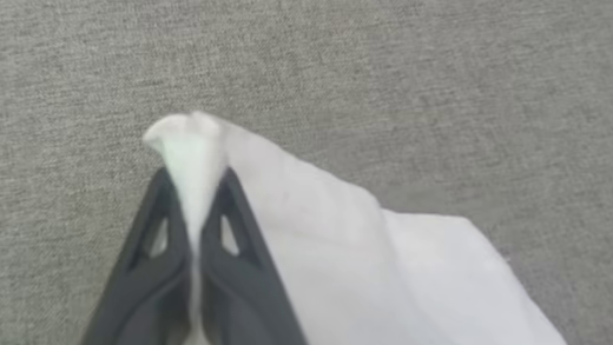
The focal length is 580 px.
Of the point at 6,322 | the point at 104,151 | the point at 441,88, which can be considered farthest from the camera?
the point at 441,88

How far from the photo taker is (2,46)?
0.183 meters

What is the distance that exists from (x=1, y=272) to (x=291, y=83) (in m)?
0.109

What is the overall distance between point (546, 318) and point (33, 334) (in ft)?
0.492

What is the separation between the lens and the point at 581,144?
0.685 feet

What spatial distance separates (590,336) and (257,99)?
0.406ft

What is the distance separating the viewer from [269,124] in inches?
7.45

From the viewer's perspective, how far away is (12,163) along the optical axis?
170mm

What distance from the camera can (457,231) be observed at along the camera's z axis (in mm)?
179

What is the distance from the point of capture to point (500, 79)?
21.1 centimetres

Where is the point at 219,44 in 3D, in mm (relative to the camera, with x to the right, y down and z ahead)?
(-30, -45, 197)

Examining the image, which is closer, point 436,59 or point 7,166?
point 7,166

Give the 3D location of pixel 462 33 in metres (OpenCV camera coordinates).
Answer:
(0.055, -0.050, 0.215)

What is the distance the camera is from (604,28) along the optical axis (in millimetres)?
227

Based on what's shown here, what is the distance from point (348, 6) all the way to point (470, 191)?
0.078m

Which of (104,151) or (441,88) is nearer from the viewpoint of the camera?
(104,151)

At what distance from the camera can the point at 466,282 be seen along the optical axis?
171 millimetres

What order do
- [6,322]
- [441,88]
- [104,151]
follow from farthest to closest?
1. [441,88]
2. [104,151]
3. [6,322]

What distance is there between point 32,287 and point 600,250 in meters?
0.175

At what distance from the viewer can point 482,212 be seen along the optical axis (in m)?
0.193

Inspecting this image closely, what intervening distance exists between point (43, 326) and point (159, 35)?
4.01 inches

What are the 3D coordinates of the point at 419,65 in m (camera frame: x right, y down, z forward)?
(0.038, -0.038, 0.208)

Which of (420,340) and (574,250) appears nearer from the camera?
(420,340)
